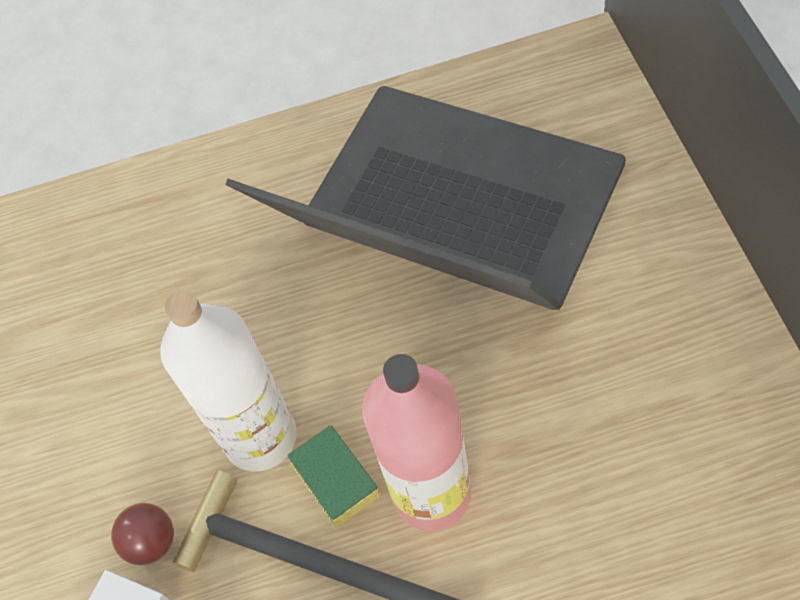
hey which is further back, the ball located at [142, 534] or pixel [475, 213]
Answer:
pixel [475, 213]
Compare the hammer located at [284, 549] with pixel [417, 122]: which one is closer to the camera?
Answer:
hammer located at [284, 549]
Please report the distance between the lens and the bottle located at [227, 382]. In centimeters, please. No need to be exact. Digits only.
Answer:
100
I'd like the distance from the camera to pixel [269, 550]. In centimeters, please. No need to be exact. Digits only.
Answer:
112
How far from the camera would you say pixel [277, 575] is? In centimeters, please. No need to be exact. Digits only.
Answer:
113
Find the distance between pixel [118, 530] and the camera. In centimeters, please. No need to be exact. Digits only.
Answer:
111
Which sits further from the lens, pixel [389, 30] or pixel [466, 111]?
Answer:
pixel [389, 30]
